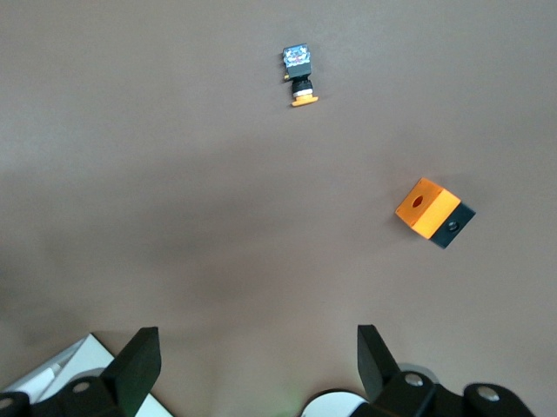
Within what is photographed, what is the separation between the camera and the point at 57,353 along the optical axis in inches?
24.89

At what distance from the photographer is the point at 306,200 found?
549 mm

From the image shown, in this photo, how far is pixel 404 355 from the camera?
2.145ft

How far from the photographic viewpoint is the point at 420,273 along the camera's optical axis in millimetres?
597

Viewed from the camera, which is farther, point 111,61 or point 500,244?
point 500,244

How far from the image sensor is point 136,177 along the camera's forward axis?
53.0cm

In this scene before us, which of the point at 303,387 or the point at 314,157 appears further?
the point at 303,387

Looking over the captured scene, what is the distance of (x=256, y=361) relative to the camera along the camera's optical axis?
0.650 m

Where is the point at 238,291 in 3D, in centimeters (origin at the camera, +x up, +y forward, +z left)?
(-14.5, 59.9, 7.6)

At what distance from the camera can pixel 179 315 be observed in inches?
24.12

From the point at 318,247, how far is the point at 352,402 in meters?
0.335

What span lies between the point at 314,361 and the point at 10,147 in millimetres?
637

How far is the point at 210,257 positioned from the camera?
0.577 metres

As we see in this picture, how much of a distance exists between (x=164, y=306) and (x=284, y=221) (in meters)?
0.268

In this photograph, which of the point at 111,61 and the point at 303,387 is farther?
the point at 303,387

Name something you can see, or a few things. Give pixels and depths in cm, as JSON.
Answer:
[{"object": "orange-yellow capped button", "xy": [300, 78], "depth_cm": 47.0}, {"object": "orange cube", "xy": [426, 208], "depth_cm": 48.2}]

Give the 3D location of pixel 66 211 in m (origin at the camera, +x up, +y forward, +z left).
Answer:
(-0.003, 0.545, 0.349)

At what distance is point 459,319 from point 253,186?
462 mm
